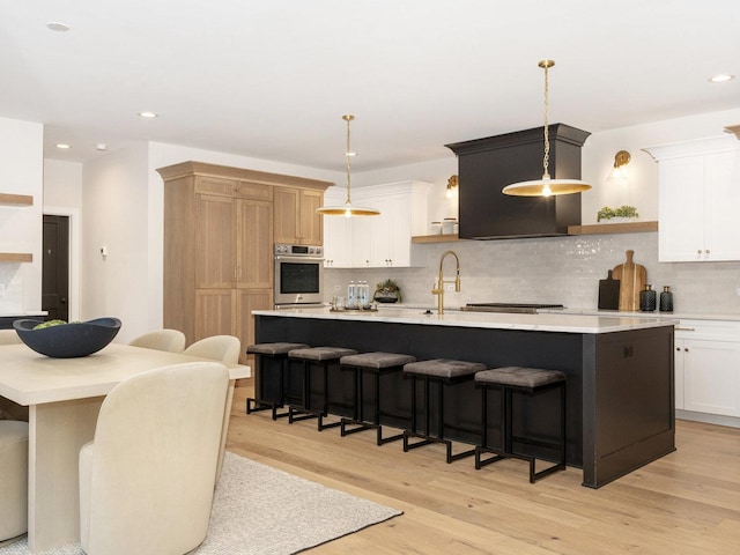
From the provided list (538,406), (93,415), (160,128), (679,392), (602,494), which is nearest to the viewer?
(93,415)

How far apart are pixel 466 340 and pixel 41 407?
9.08 ft

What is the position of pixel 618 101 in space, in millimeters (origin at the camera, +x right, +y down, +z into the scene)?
(2032, -1444, 5398)

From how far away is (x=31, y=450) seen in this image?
2.62m

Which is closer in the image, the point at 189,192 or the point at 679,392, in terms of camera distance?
the point at 679,392

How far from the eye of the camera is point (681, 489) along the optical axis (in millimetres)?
3564

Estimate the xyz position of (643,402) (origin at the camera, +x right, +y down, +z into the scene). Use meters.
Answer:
(1.68, 0.77, 4.04)

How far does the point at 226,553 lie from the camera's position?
2682mm

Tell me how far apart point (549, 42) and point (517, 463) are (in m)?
2.62

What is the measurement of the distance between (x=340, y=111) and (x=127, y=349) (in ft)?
9.77

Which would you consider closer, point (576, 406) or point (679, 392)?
point (576, 406)

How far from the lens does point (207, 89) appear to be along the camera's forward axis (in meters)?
5.09

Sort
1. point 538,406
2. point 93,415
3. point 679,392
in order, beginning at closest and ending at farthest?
point 93,415 < point 538,406 < point 679,392

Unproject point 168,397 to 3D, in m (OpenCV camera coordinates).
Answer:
(-0.73, 0.44, 2.40)

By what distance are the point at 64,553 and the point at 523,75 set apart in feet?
13.3

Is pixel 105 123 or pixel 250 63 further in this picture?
pixel 105 123

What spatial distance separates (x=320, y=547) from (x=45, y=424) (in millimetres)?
1229

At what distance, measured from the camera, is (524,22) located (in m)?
3.82

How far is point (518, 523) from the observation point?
3059mm

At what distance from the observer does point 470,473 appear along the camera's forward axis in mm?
3855

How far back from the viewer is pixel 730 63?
4480 millimetres

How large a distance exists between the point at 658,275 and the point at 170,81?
14.9ft

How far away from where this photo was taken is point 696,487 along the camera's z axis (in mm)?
3609
